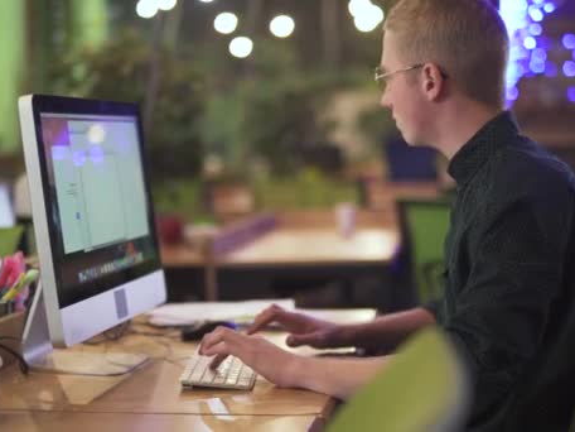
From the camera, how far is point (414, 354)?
2.54 feet

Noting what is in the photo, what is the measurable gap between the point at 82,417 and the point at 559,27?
24.2ft

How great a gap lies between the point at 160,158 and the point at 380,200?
3164mm

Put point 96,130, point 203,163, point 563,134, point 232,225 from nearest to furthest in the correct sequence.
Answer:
1. point 96,130
2. point 232,225
3. point 203,163
4. point 563,134

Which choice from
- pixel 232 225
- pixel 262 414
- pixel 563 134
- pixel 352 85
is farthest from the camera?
pixel 352 85

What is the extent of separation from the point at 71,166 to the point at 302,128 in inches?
322

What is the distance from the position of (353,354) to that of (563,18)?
276 inches

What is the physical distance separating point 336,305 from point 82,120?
3.44 m

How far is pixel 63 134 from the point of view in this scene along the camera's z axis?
1883mm

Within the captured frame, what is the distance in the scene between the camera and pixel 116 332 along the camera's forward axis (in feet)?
7.70

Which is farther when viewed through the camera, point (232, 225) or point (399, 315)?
point (232, 225)

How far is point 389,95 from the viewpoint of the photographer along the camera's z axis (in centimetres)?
188

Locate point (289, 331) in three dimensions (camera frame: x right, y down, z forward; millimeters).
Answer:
(4, 260, 2190)

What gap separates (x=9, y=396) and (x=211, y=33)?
8.34 m

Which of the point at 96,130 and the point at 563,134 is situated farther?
the point at 563,134

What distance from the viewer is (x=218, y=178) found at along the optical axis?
9.52 meters

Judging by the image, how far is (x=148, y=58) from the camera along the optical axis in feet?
17.1

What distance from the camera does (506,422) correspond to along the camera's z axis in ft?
5.29

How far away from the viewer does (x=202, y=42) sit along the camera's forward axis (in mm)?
10390

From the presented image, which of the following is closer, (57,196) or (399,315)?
(57,196)

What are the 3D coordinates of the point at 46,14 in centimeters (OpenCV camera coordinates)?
(-216, -180, 874)

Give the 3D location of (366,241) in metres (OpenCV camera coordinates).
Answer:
(0.38, 0.12, 4.62)

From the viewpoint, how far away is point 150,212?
2285 millimetres
